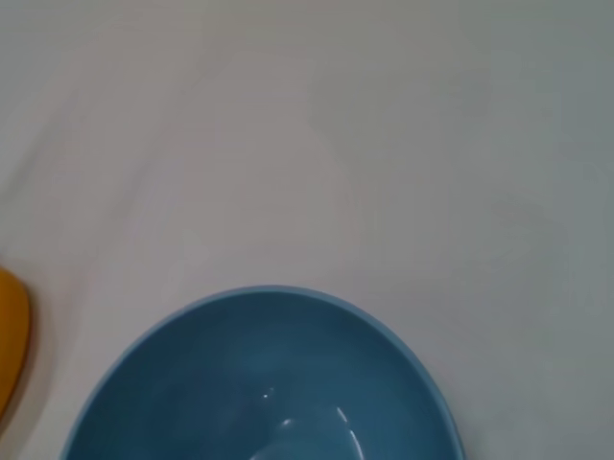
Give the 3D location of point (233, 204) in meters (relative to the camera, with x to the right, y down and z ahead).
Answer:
(-0.044, -0.015, 0.322)

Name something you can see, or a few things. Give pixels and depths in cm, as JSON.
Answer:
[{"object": "banana", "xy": [11, 356], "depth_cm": 30.6}, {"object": "bowl", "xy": [259, 383], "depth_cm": 24.5}]

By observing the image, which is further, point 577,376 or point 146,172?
point 146,172

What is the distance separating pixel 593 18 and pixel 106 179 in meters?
0.293

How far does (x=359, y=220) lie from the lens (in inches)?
11.68

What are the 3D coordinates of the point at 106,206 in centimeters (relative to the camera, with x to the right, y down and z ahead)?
(-12.2, -1.5, 34.6)

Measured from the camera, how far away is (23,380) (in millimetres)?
309

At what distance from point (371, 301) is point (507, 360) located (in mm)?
65

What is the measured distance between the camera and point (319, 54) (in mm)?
357

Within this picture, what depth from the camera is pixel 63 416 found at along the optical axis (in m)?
0.293

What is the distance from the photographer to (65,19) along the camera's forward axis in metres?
0.445

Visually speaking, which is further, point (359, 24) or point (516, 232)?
point (359, 24)

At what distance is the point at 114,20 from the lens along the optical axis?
42.7cm

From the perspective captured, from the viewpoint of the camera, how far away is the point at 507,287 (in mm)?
261

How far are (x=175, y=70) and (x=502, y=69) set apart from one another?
8.10 inches

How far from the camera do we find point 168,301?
1.000ft

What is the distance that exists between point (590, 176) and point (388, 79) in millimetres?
122
